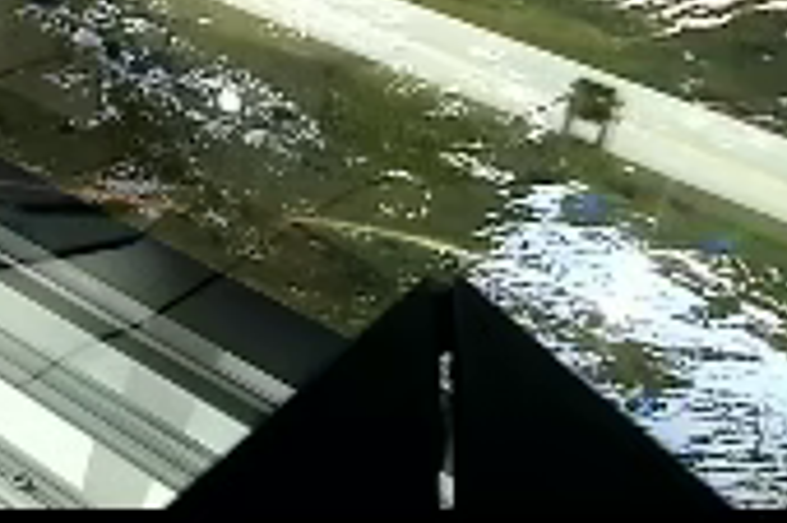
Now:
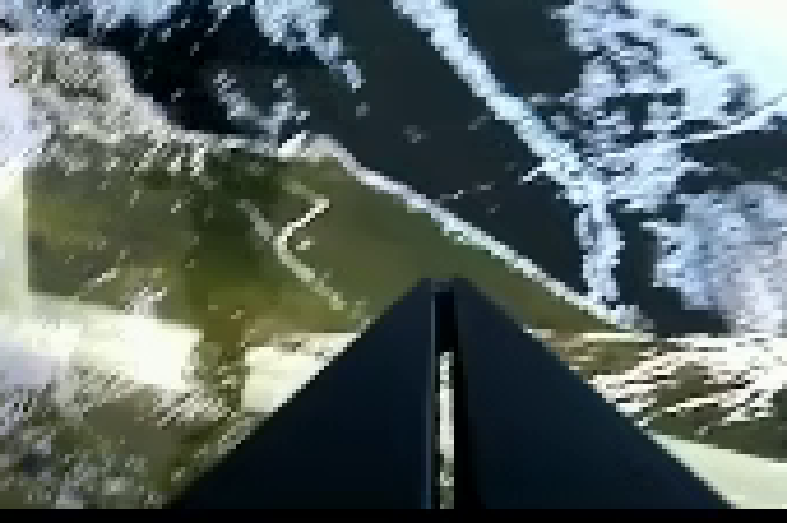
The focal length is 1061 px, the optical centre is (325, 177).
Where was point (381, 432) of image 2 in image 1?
on the gripper
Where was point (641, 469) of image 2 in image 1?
on the gripper
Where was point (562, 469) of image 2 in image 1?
on the gripper
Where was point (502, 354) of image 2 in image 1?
on the gripper
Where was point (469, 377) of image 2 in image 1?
on the gripper
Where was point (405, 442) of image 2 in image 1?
on the gripper
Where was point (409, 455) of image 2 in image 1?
on the gripper
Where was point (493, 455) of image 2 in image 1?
on the gripper
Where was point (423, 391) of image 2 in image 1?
on the gripper
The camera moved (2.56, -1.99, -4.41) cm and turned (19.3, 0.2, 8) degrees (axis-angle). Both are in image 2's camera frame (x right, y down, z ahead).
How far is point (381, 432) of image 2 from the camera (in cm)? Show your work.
Match in image 1: it moves with the camera, so can't triangulate
Depth ≈ 11.3 cm
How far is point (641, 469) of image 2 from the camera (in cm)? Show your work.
Match in image 1: it moves with the camera, so can't triangulate
Depth ≈ 10.4 cm
